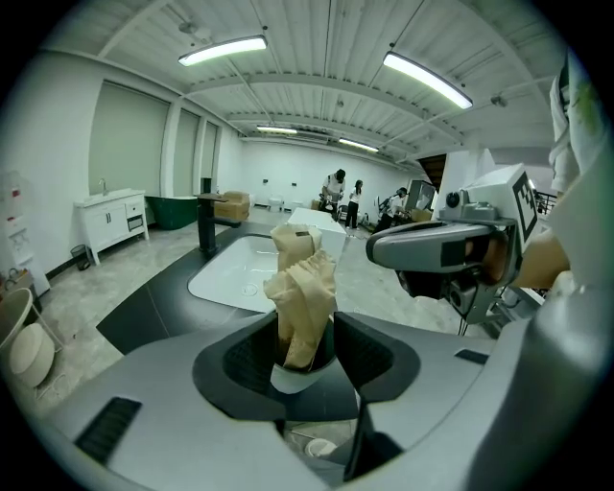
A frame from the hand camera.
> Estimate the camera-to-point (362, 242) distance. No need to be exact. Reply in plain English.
Maybe 3.6 m.
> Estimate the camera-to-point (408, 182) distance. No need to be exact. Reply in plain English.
Maybe 5.1 m.
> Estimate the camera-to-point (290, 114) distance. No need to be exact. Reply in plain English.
Maybe 3.4 m.
